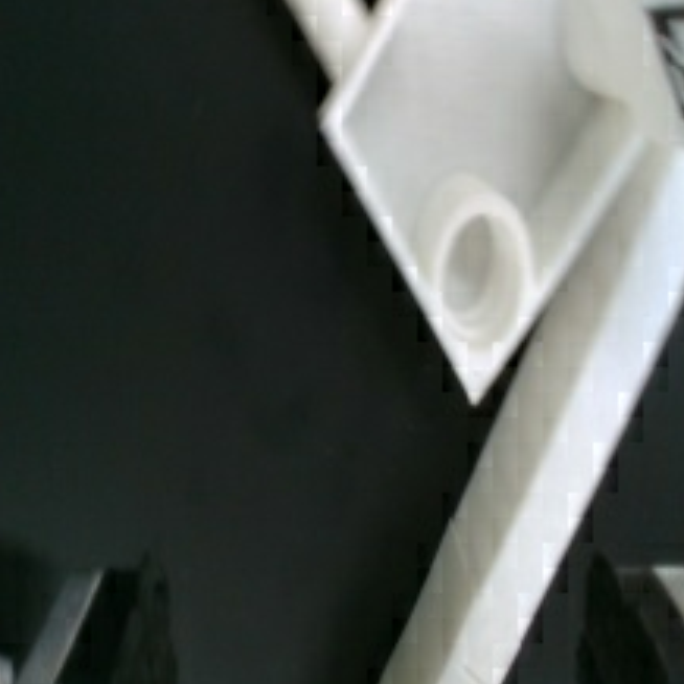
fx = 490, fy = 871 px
Question: Guess how far the spot at (76, 396) is from the lens.
[A] 88 mm
[B] 183 mm
Answer: [B] 183 mm

Question: Find the depth of the spot at (566, 61).
[A] 113 mm
[B] 173 mm
Answer: [B] 173 mm

Question: Estimate how far from the lens the spot at (566, 83) is.
[A] 326 mm
[B] 174 mm
Answer: [B] 174 mm

